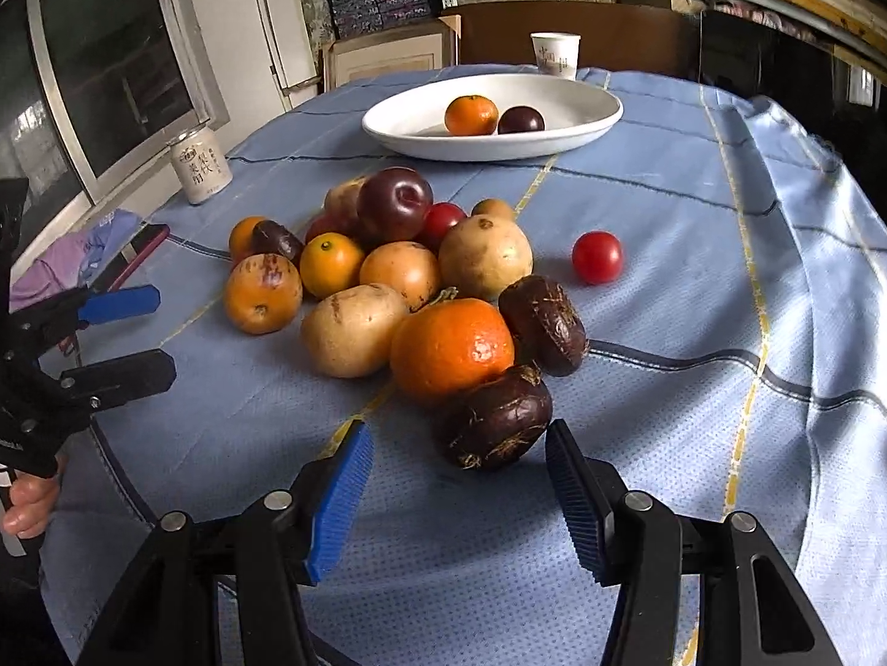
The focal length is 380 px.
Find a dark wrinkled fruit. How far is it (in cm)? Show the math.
Pixel: (545, 325)
Edges: (520, 279), (571, 372)
Apparent size = √((571 − 520)² + (372 − 279)²) = 106 px
Actual size ≈ 4.1 cm
Distance from the camera = focal length × actual size ÷ apparent size = 380 × 4.1 ÷ 106 = 14.7 cm
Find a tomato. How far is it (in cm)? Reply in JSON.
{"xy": [596, 255], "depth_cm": 17.5}
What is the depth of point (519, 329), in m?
0.137
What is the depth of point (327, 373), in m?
0.151
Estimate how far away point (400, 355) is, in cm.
13.5
